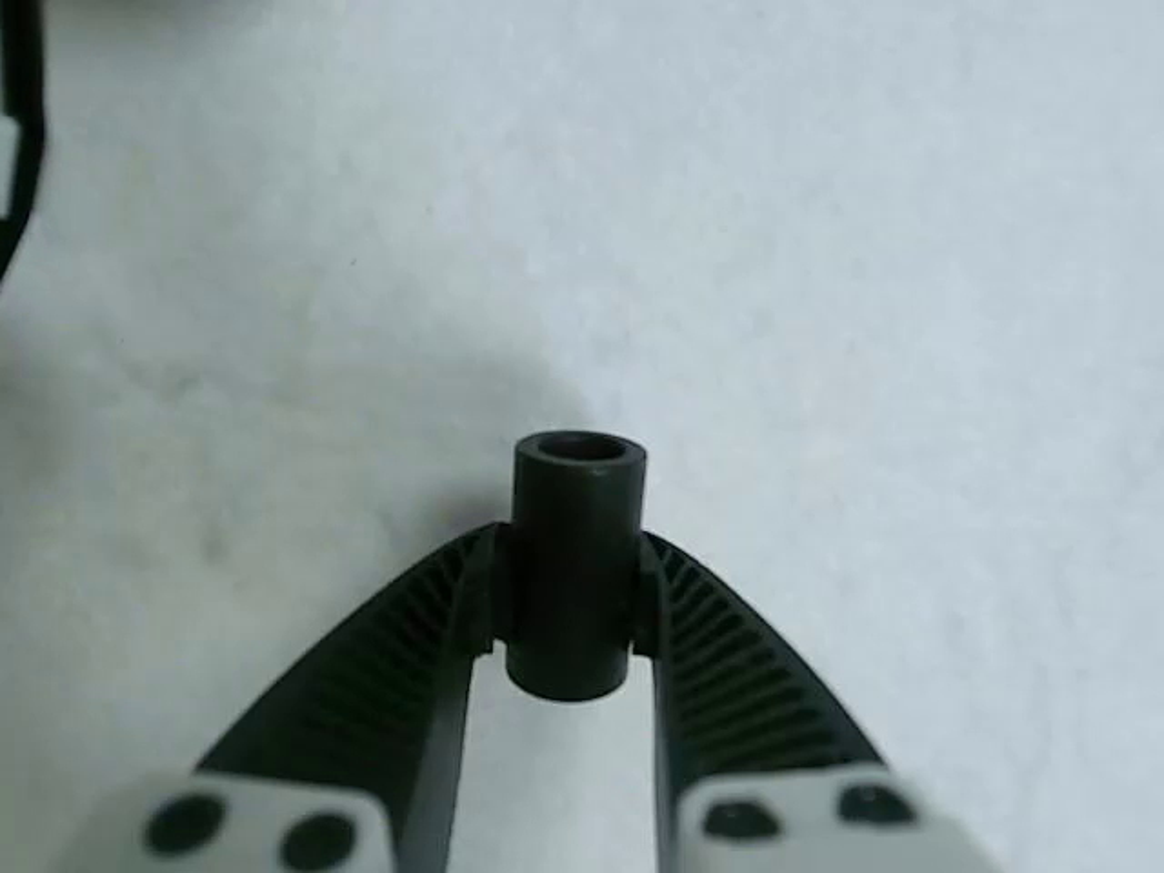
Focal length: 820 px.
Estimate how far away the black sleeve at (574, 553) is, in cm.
12.4
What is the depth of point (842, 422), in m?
0.146
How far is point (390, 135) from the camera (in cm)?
14.4
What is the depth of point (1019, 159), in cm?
14.4
